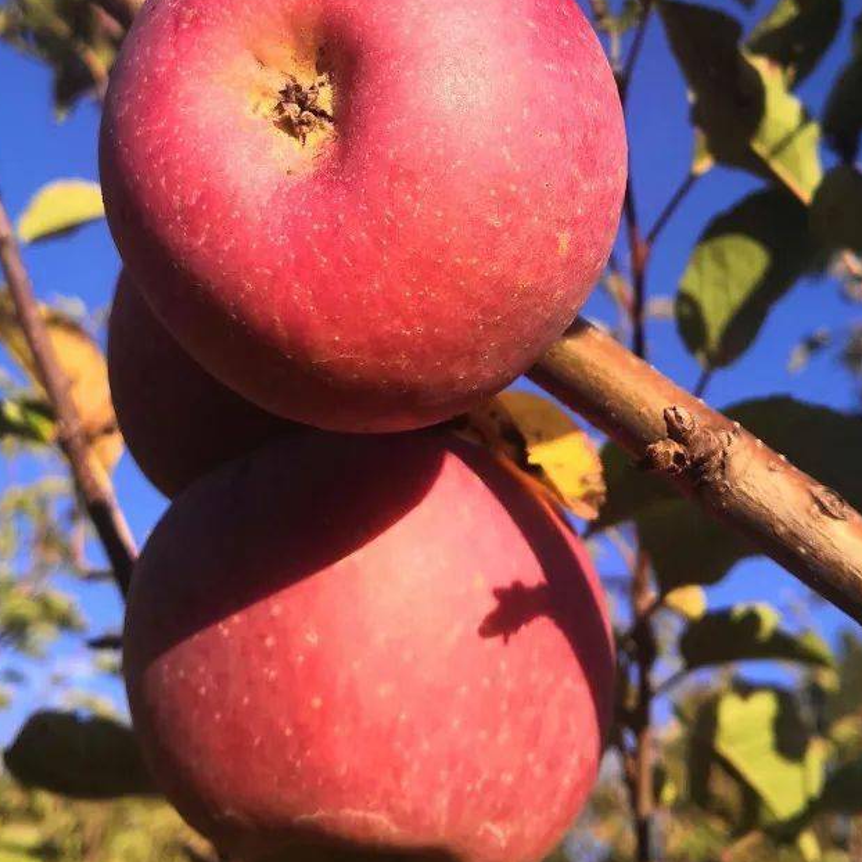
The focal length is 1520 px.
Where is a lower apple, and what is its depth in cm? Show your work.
Pixel: (372, 660)
Endpoints: (139, 566), (596, 754)
Apparent size = √((596 − 139)² + (754 − 566)²) = 494 px
Actual size ≈ 8.2 cm
Distance from the camera = focal length × actual size / apparent size = 1520 × 8.2 / 494 = 25.2 cm
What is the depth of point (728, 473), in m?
0.212
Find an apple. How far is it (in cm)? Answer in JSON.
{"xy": [361, 157], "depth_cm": 21.7}
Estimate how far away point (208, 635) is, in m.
0.251
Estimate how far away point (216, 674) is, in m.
0.249
